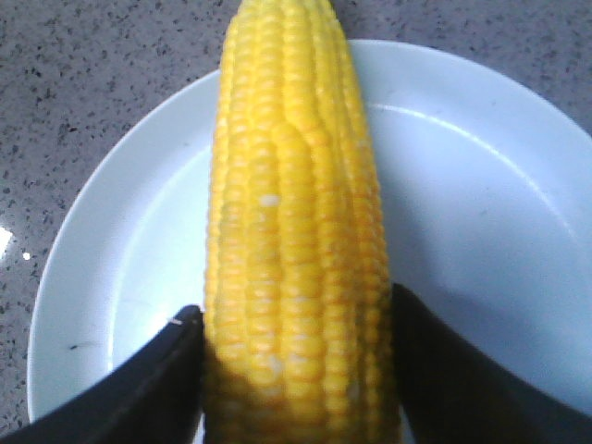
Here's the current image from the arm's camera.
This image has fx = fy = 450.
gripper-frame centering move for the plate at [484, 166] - 5.8 cm to the right and 3.3 cm up
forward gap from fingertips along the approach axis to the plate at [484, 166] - 4.5 cm
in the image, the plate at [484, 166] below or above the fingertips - above
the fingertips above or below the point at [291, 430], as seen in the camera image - above
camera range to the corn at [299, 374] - 9.4 cm
